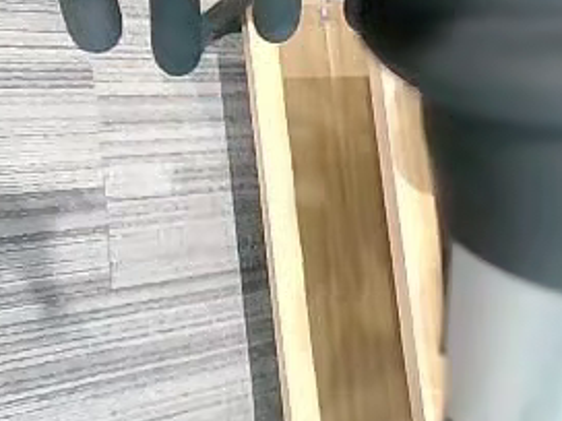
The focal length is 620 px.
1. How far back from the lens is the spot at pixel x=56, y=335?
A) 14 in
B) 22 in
B
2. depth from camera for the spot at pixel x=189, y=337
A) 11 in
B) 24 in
B
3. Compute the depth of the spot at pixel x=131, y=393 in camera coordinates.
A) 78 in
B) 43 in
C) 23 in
C
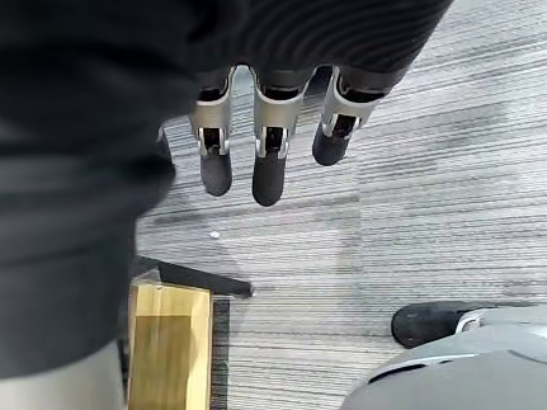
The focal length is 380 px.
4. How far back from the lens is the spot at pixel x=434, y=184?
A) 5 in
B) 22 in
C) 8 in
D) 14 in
B
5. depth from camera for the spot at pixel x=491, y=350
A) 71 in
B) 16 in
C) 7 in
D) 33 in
C
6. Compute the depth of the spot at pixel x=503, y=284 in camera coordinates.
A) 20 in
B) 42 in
A
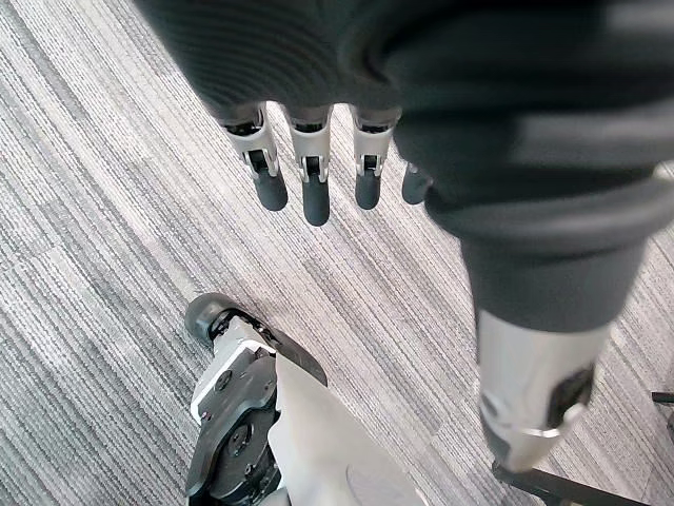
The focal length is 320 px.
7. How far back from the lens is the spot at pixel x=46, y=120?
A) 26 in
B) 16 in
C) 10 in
B
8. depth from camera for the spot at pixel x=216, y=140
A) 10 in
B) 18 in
B
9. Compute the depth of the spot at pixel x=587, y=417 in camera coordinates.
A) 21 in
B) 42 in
A
